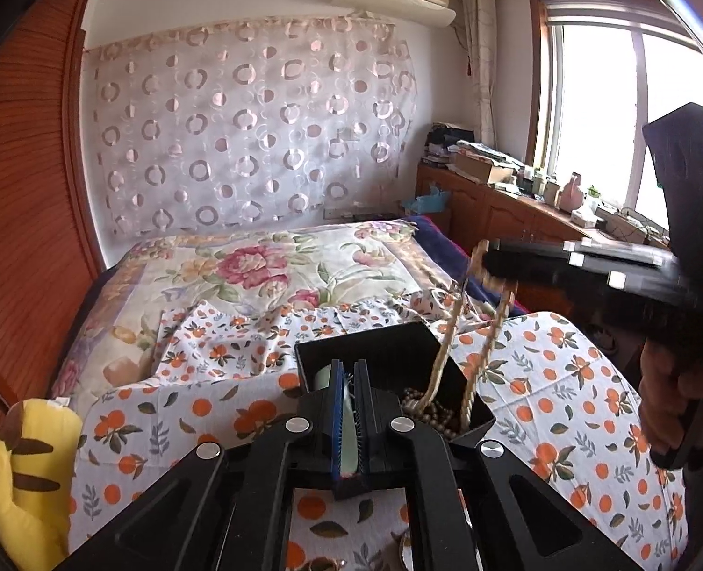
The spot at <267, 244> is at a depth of 1.158 m.
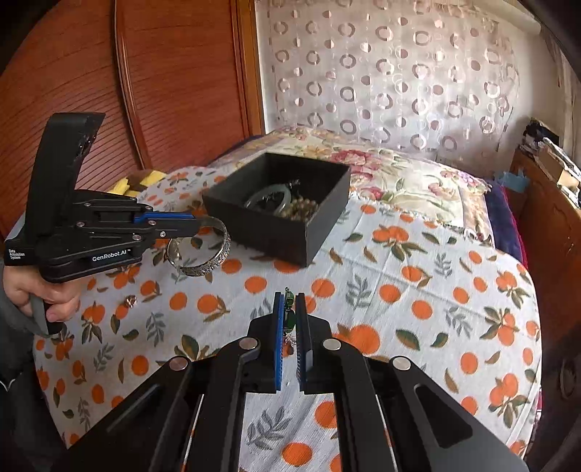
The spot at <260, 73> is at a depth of 1.778 m.
